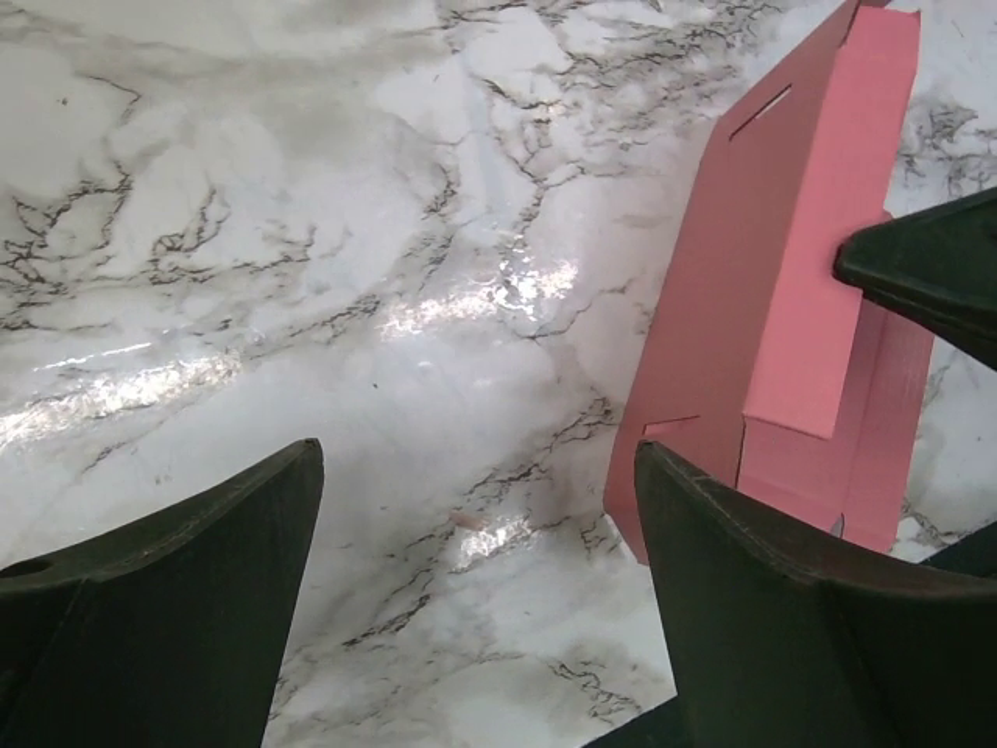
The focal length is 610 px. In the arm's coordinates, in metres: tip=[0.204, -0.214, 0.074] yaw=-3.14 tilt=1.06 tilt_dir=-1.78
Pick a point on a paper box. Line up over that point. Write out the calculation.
Paper box: at (776, 381)
Spot straight below the gripper: (419, 461)
Offset right in the picture: about 0.077 m
Offset up in the picture: about 0.020 m
Picture right, in the arm's axes = (cos(yaw), sin(yaw)) = (cos(-3.14), sin(-3.14)) = (-1.000, -0.002)
Picture up, in the arm's axes = (-sin(yaw), cos(yaw)) = (0.002, -1.000)
Move = offset right * picture right + offset up * picture up = 0.077 * (-1.000, -0.002) + 0.020 * (0.002, -1.000) = (-0.077, -0.020) m
Goal = tip + move = (0.204, -0.214) + (-0.077, -0.020) = (0.127, -0.234) m
Distance to move = sqrt((-0.077)^2 + (-0.020)^2) = 0.080 m
Lined up to begin with (within 0.02 m)? 0.080 >= 0.02, so no
